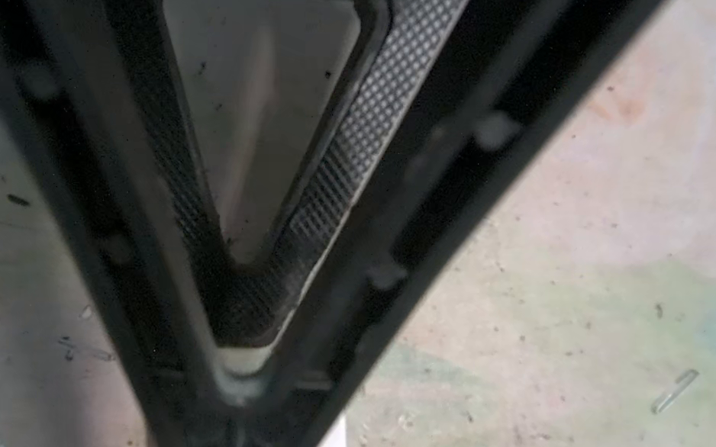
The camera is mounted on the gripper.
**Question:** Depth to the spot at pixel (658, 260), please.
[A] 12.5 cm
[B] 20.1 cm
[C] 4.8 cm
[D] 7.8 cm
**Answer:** [A] 12.5 cm

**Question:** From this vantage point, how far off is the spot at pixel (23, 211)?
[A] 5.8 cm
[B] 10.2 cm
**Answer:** [B] 10.2 cm

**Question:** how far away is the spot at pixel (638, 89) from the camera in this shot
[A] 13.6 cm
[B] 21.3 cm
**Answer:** [A] 13.6 cm

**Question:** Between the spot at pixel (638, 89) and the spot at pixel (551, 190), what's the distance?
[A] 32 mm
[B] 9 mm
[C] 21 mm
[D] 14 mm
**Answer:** [A] 32 mm

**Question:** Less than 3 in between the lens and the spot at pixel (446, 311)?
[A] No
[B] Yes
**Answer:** [A] No

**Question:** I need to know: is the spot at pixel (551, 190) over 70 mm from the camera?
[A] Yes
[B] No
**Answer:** [A] Yes

